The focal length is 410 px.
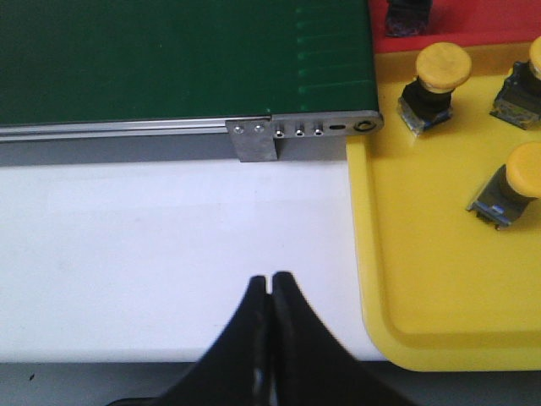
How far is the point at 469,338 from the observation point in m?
0.281

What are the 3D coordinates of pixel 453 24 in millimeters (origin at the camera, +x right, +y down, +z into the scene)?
(168, -158, 391)

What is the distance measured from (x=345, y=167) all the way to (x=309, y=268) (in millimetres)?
93

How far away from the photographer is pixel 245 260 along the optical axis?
333 millimetres

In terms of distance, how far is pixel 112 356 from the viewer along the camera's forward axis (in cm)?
31.7

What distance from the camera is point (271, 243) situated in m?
0.337

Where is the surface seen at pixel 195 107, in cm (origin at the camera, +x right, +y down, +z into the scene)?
(-5.8, -6.4, 30.7)

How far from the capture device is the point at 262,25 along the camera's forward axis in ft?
1.082

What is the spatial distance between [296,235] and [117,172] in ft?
0.567

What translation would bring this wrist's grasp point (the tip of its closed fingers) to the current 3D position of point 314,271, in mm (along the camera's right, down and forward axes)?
(32, 28, 207)

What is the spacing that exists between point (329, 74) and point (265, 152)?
0.272 ft

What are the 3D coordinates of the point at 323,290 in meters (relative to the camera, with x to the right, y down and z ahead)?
(0.038, 0.074, 0.317)

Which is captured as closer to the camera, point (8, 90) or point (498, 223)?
point (498, 223)

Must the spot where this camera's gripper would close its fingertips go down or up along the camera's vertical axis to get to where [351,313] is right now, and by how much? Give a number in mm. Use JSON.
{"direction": "down", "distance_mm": 57}

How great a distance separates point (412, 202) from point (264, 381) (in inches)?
11.38

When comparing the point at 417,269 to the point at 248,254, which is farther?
the point at 248,254

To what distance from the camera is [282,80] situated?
0.308 meters

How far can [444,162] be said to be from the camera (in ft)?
1.127

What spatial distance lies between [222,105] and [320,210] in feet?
0.381

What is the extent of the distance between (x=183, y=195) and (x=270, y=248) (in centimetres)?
9.1

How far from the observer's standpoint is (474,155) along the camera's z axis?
343 millimetres

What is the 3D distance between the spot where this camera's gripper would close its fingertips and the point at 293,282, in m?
0.016

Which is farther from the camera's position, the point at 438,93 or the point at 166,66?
the point at 166,66

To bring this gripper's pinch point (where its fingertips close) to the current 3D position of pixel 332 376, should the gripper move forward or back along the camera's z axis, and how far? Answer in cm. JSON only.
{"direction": "back", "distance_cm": 5.0}

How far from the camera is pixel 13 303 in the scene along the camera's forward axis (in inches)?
13.38
